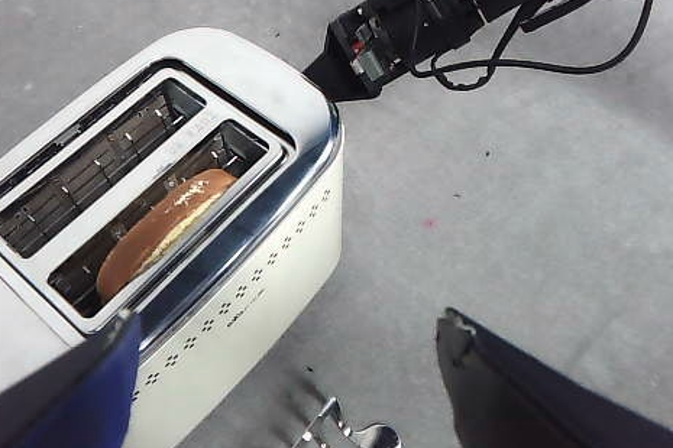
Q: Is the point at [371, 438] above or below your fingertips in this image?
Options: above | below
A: below
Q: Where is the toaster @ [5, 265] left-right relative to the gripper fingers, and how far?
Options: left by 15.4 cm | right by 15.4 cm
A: left by 15.4 cm
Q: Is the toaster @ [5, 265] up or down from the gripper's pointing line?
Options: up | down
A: down
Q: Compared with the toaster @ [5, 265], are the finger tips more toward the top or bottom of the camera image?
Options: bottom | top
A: bottom
